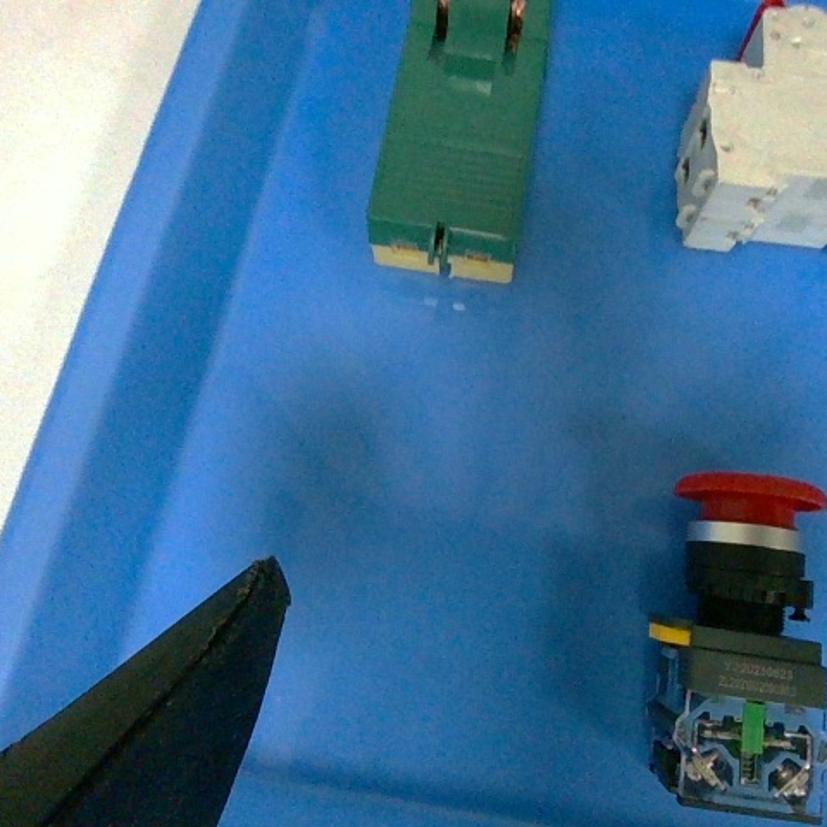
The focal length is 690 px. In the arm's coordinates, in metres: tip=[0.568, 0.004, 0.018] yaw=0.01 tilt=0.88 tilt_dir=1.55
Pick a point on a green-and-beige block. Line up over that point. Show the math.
Green-and-beige block: pixel (457, 140)
Going straight down, the gripper lands at: (501, 619)
Gap right in the picture ≈ -0.017 m
Gap up in the picture ≈ 0.131 m
Picture right, in the arm's axes = (cos(yaw), sin(yaw)) = (cos(0.01), sin(0.01)) = (1.000, 0.010)
Picture up, in the arm's axes = (-sin(yaw), cos(yaw)) = (-0.010, 1.000)
Move = gap right · picture right + gap up · picture up = -0.017 · (1.000, 0.010) + 0.131 · (-0.010, 1.000) = (-0.018, 0.131) m
Target = tip + move = (0.568, 0.004) + (-0.018, 0.131) = (0.550, 0.135) m
Length of the move = √((-0.018)² + 0.131²) = 0.132 m
Lined up already (within 0.02 m)? 0.132 ≥ 0.02, so no
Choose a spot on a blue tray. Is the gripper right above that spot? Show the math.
Blue tray: pixel (457, 485)
Going straight down, the gripper lands at: (501, 619)
Gap right in the picture ≈ -0.014 m
Gap up in the picture ≈ 0.037 m
Picture right, in the arm's axes = (cos(yaw), sin(yaw)) = (cos(0.01), sin(0.01)) = (1.000, 0.010)
Picture up, in the arm's axes = (-sin(yaw), cos(yaw)) = (-0.010, 1.000)
Move = gap right · picture right + gap up · picture up = -0.014 · (1.000, 0.010) + 0.037 · (-0.010, 1.000) = (-0.014, 0.037) m
Target = tip + move = (0.568, 0.004) + (-0.014, 0.037) = (0.554, 0.041) m
Length of the move = √((-0.014)² + 0.037²) = 0.040 m
Lined up (within 0.02 m)? 0.040 ≥ 0.02, so no
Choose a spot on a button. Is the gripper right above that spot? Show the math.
Button: pixel (739, 655)
Going straight down, the gripper lands at: (501, 619)
Gap right in the picture ≈ 0.052 m
Gap up in the picture ≈ -0.010 m
Picture right, in the arm's axes = (cos(yaw), sin(yaw)) = (cos(0.01), sin(0.01)) = (1.000, 0.010)
Picture up, in the arm's axes = (-sin(yaw), cos(yaw)) = (-0.010, 1.000)
Move = gap right · picture right + gap up · picture up = 0.052 · (1.000, 0.010) + (-0.010) · (-0.010, 1.000) = (0.052, -0.009) m
Target = tip + move = (0.568, 0.004) + (0.052, -0.009) = (0.620, -0.005) m
Length of the move = √(0.052² + (-0.009)²) = 0.053 m
Lined up (within 0.02 m)? 0.053 ≥ 0.02, so no
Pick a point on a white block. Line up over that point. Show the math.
White block: pixel (826, 164)
Going straight down, the gripper lands at: (501, 619)
Gap right in the picture ≈ 0.085 m
Gap up in the picture ≈ 0.119 m
Picture right, in the arm's axes = (cos(yaw), sin(yaw)) = (cos(0.01), sin(0.01)) = (1.000, 0.010)
Picture up, in the arm's axes = (-sin(yaw), cos(yaw)) = (-0.010, 1.000)
Move = gap right · picture right + gap up · picture up = 0.085 · (1.000, 0.010) + 0.119 · (-0.010, 1.000) = (0.084, 0.120) m
Target = tip + move = (0.568, 0.004) + (0.084, 0.120) = (0.652, 0.124) m
Length of the move = √(0.084² + 0.120²) = 0.146 m
Lined up already (within 0.02 m)? 0.146 ≥ 0.02, so no
